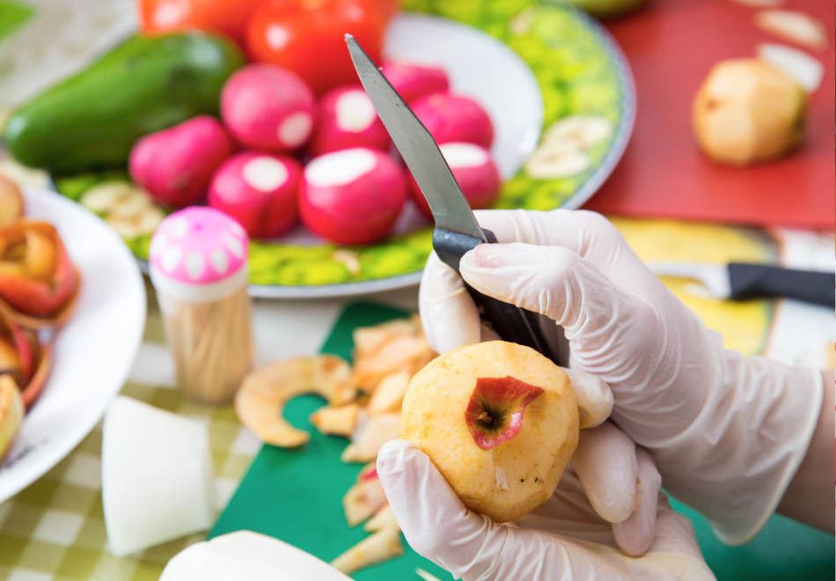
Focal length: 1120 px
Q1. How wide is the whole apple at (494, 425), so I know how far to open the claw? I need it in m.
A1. 0.064

